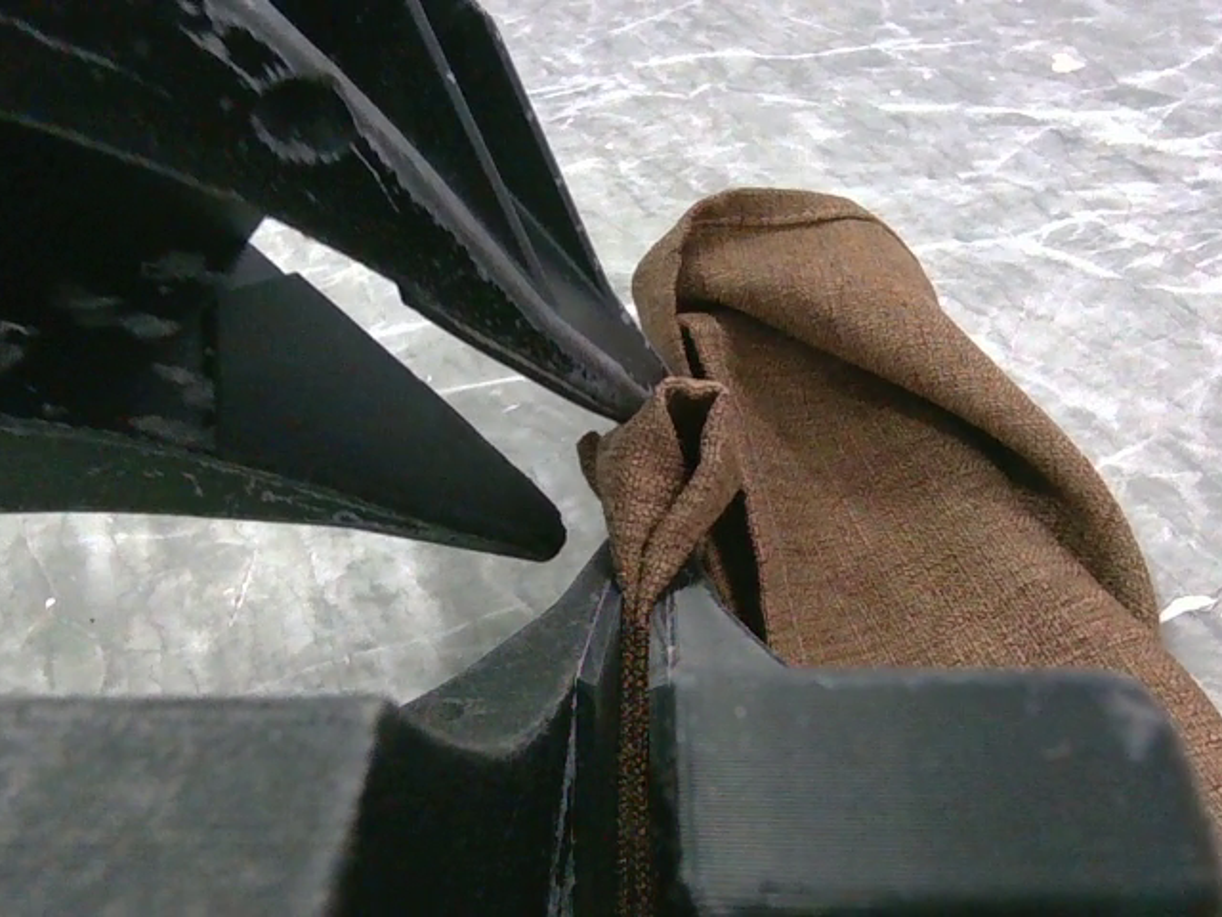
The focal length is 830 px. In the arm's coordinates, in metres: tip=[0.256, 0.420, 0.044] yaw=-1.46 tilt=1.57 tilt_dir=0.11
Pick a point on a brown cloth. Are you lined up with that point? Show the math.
Brown cloth: pixel (839, 459)
Where the gripper would land if lowered straight down: (651, 558)
Error right in the picture: about 0.038 m
Error up in the picture: about 0.032 m
Picture right, in the arm's axes = (cos(yaw), sin(yaw)) = (cos(-1.46), sin(-1.46)) = (0.111, -0.994)
Picture up, in the arm's axes = (-sin(yaw), cos(yaw)) = (0.994, 0.111)
Move = error right * picture right + error up * picture up = 0.038 * (0.111, -0.994) + 0.032 * (0.994, 0.111) = (0.036, -0.034) m
Goal = tip + move = (0.256, 0.420) + (0.036, -0.034) = (0.292, 0.386) m
Distance to move = sqrt(0.036^2 + (-0.034)^2) = 0.050 m
Lined up (within 0.02 m)? 0.050 >= 0.02, so no
